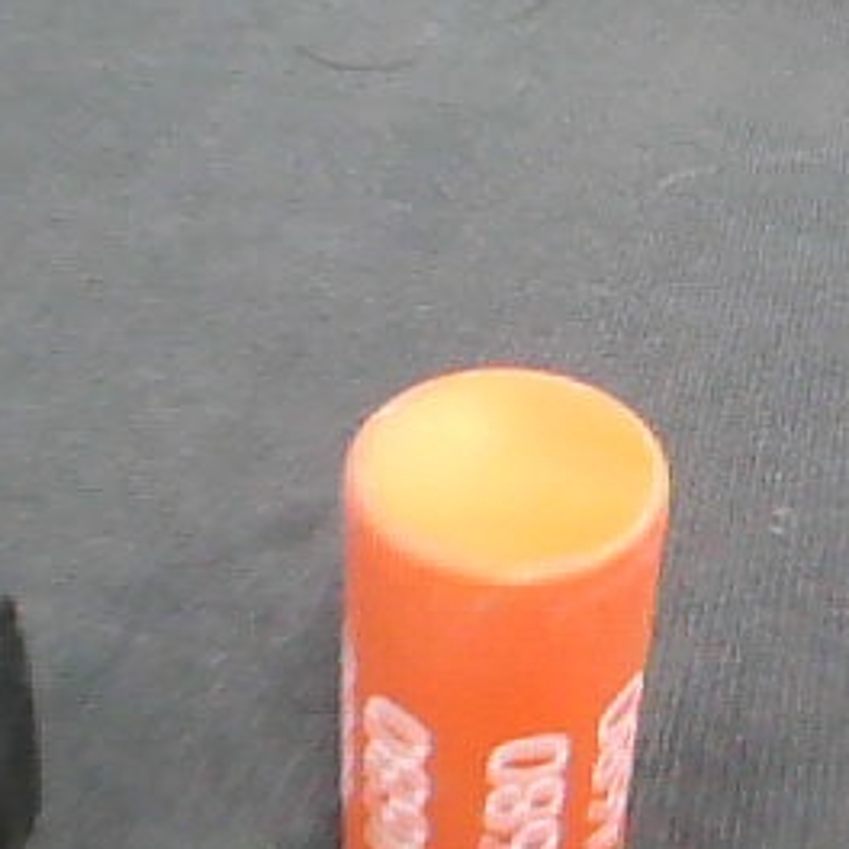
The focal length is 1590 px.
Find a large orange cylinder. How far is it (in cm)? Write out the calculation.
Pixel: (503, 493)
Edges: (345, 664), (641, 669)
Size in the image = √((641 − 345)² + (669 − 664)²) = 296 px
Physical size ≈ 4.2 cm
Distance = focal length × physical size ÷ size in the image = 1590 × 4.2 ÷ 296 = 22.6 cm
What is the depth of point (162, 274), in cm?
39.6
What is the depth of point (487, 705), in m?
0.21
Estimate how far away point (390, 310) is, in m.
0.39
